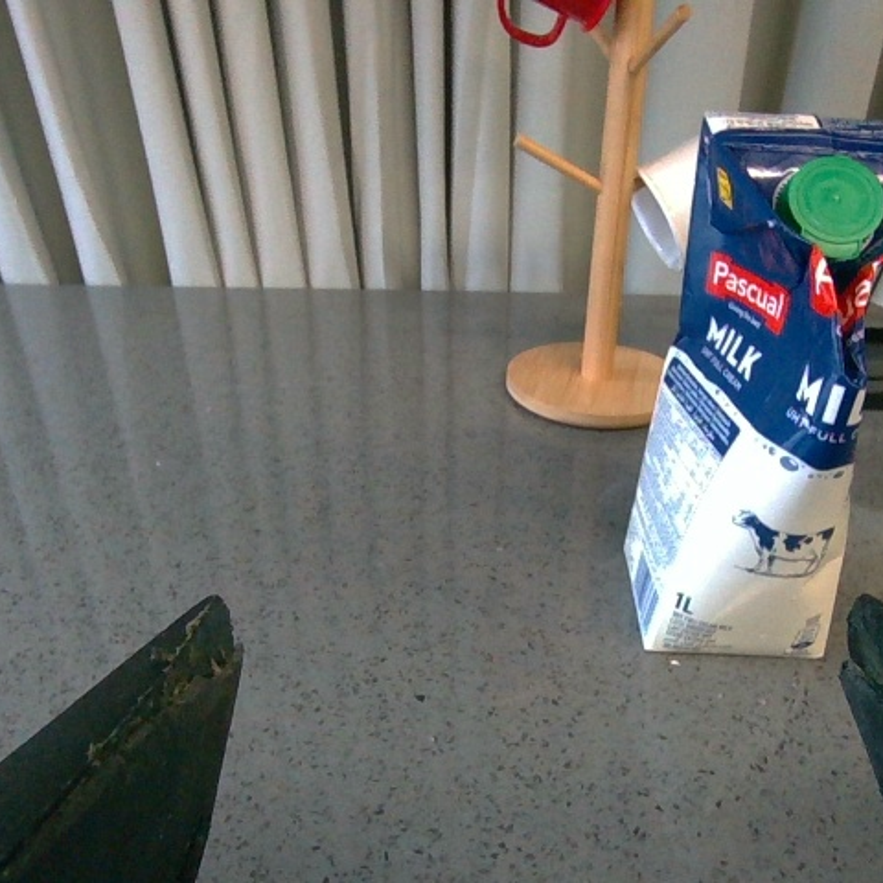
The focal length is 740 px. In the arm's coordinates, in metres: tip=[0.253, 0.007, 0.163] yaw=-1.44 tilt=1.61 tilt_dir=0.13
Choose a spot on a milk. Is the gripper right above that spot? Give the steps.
Milk: pixel (769, 378)
Where the gripper would land: below the picture
Gap right in the picture ~ 0.094 m
Gap up in the picture ~ 0.144 m
Picture right, in the arm's axes = (cos(yaw), sin(yaw)) = (cos(-1.44), sin(-1.44)) = (0.130, -0.991)
Picture up, in the arm's axes = (-sin(yaw), cos(yaw)) = (0.991, 0.130)
Move = gap right * picture right + gap up * picture up = 0.094 * (0.130, -0.991) + 0.144 * (0.991, 0.130) = (0.155, -0.074) m
New position = tip + move = (0.253, 0.007) + (0.155, -0.074) = (0.408, -0.067) m
Length of the move = sqrt(0.155**2 + (-0.074)**2) = 0.172 m
Lined up (within 0.02 m)? 0.172 >= 0.02, so no
